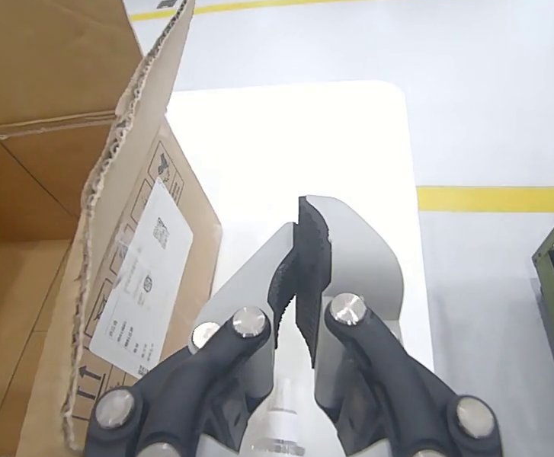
**Roughly how far is the spot at column 531, row 245 from the spot at column 341, row 1 in the actual scene?**
approx. 68.0 inches

**am i right that the spot at column 531, row 245 is further from camera than the spot at column 126, row 123
Write 1 for yes and 0 for no.**
1

**Tell me the depth offset from the spot at column 111, row 74 to the spot at column 341, row 1.**
approx. 68.1 inches

**which one closer to camera, the spot at column 496, row 164 or the spot at column 23, row 121?**
the spot at column 23, row 121

**Does the gap between the lens and the spot at column 424, row 128 exceed 100 inches? Write 1 for yes and 0 for no.**
0

